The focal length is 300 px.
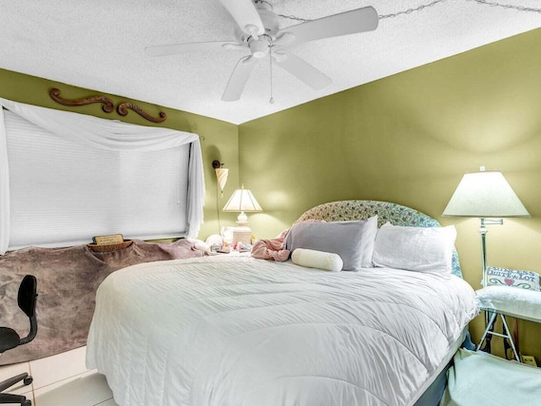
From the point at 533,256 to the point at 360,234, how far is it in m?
1.15

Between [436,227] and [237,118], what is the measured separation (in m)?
2.83

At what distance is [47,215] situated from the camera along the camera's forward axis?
9.26 ft

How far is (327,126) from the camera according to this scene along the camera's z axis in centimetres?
339

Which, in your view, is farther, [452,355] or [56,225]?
[56,225]

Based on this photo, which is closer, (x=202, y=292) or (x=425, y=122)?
(x=202, y=292)

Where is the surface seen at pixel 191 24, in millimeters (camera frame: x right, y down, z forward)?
(-526, -1185, 1974)

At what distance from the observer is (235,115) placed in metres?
4.03

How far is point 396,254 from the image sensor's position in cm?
239

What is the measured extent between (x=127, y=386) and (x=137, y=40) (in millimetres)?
2228

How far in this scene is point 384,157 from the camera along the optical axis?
2936 millimetres

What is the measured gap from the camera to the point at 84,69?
2.62 m

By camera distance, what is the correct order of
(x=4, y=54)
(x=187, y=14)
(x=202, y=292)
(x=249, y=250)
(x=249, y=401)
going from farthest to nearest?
(x=249, y=250) → (x=4, y=54) → (x=187, y=14) → (x=202, y=292) → (x=249, y=401)

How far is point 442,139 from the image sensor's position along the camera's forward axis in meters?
2.58

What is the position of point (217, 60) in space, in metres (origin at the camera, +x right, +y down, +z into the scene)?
(-0.45, -1.19, 2.49)

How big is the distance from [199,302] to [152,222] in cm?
245

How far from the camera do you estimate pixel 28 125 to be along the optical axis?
2.71 m

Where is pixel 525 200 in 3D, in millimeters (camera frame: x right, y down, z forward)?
(1794, -20, 2198)

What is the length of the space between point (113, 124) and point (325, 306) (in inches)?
116

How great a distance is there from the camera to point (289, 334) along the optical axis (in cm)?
108

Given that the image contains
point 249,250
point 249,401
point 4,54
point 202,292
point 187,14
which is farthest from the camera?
point 249,250

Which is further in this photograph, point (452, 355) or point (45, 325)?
point (45, 325)

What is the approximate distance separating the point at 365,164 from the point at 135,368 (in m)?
2.59
